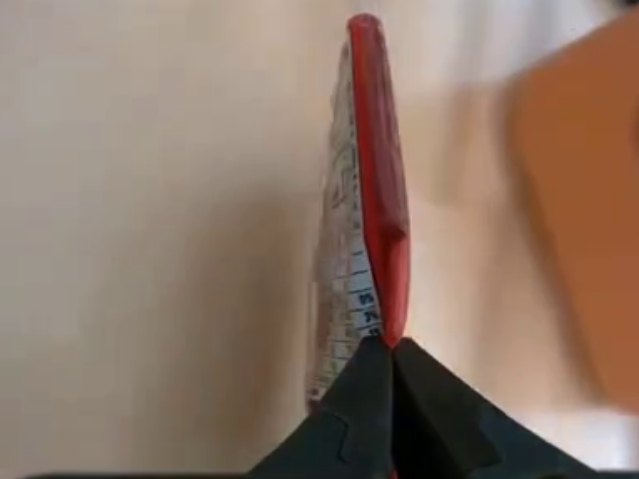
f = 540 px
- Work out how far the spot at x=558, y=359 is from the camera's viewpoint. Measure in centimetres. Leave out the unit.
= 32.5
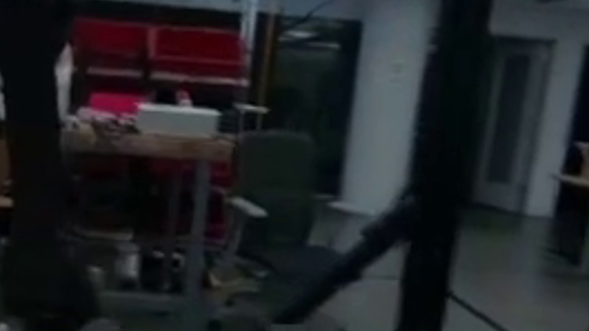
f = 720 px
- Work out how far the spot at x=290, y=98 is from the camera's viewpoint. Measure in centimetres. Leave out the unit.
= 507.4
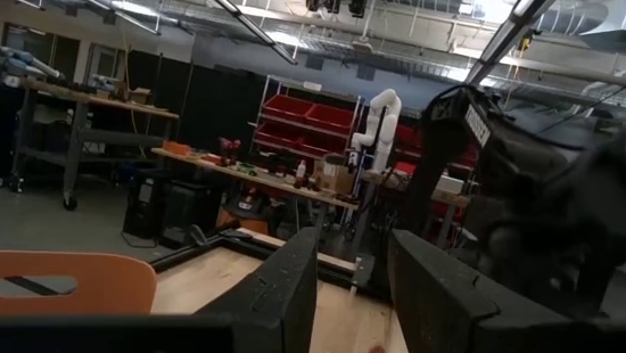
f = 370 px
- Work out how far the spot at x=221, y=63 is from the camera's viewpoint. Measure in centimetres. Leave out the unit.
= 502.0
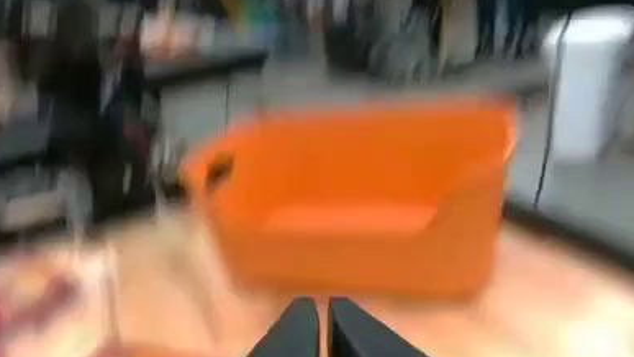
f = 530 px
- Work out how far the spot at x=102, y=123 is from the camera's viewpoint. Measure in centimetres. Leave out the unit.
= 64.7
